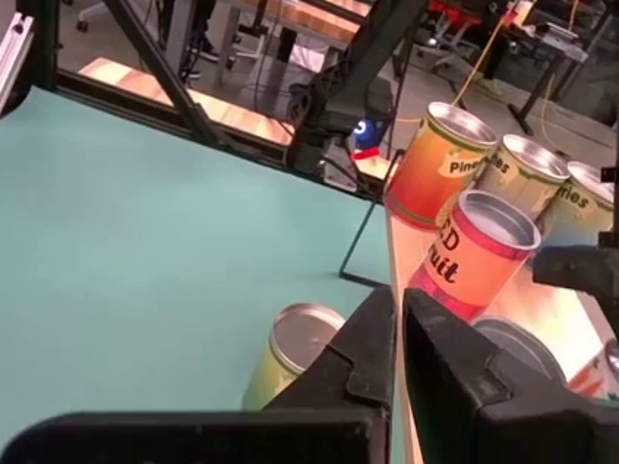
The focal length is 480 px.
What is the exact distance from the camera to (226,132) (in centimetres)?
74.1

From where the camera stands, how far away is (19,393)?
1.199 feet

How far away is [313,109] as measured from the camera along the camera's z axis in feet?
2.076

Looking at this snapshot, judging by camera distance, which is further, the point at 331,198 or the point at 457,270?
the point at 331,198

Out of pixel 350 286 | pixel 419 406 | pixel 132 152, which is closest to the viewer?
pixel 419 406

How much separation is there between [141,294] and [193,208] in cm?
15.4

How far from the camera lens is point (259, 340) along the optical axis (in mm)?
465

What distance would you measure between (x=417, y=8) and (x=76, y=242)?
0.428 metres

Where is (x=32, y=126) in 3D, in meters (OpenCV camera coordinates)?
(-0.335, -0.129, 0.622)

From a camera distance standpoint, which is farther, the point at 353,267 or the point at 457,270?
the point at 353,267

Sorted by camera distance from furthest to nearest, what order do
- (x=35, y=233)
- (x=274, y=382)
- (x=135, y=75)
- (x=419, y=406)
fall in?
1. (x=135, y=75)
2. (x=35, y=233)
3. (x=274, y=382)
4. (x=419, y=406)

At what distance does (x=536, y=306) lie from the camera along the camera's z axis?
0.395m

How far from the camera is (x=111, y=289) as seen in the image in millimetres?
463

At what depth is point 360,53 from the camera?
562mm

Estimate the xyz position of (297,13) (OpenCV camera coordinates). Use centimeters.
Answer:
(-3.5, -73.4, 162.2)

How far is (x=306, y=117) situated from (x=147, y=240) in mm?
262

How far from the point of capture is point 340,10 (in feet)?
5.304

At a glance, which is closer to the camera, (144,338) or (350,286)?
(144,338)

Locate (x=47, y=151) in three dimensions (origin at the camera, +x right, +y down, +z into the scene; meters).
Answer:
(-0.303, -0.094, 0.593)

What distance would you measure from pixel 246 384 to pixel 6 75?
0.473 metres

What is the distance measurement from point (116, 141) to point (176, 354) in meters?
0.346

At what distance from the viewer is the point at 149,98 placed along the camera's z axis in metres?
0.722

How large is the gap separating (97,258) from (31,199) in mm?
105
